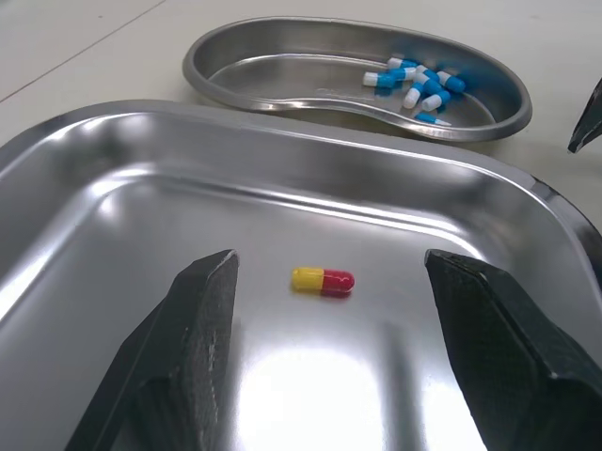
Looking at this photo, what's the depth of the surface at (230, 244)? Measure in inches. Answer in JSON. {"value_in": 5.5}
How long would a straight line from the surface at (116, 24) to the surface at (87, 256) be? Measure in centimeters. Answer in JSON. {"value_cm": 22.9}
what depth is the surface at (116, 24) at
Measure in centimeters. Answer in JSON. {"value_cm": 28.0}
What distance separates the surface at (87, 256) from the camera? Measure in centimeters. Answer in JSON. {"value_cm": 13.4}
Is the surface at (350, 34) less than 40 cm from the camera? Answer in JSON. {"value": true}
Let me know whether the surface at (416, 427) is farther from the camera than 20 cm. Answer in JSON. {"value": false}
